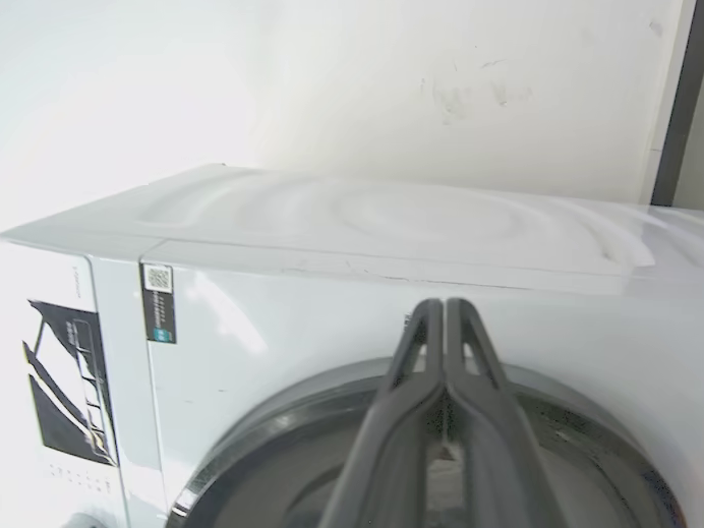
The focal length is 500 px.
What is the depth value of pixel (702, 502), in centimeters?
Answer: I'd estimate 42.4cm.
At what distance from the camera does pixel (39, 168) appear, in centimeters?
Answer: That's 101.3cm.
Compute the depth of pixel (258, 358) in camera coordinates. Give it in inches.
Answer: It's 16.6in away.
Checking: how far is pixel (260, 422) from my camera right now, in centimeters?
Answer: Pixel (260, 422) sits about 39.1cm away.
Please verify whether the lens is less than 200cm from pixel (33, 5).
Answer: Yep
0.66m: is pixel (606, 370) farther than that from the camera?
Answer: Nope
